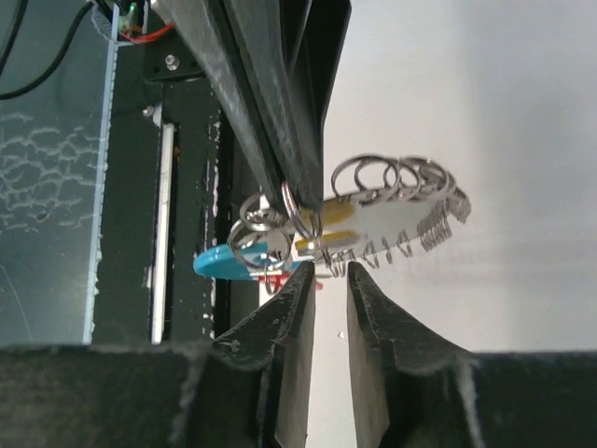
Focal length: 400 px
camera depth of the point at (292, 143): 10.6 cm.
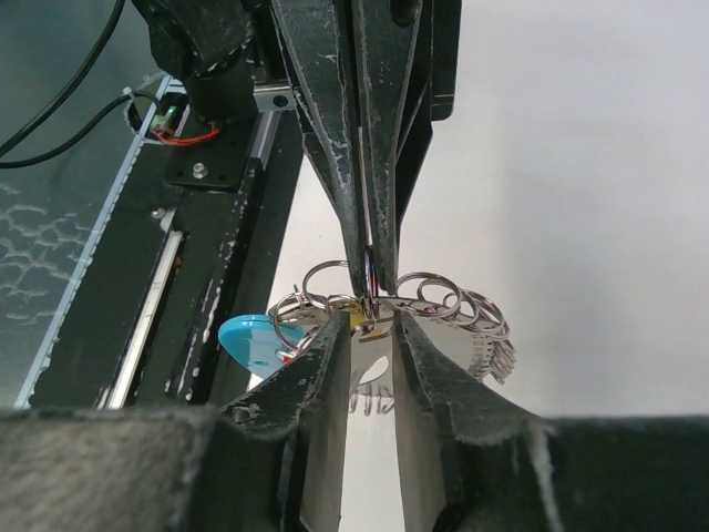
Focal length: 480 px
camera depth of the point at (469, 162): 44.1 cm.
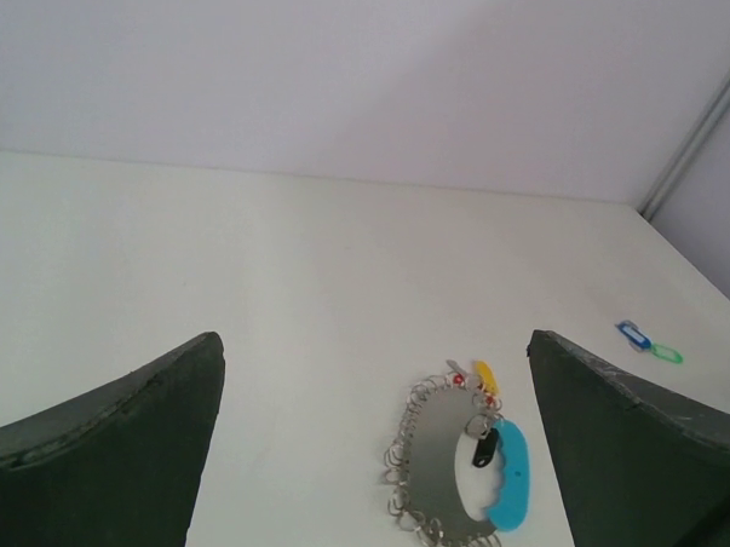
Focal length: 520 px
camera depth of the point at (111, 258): 58.4 cm.
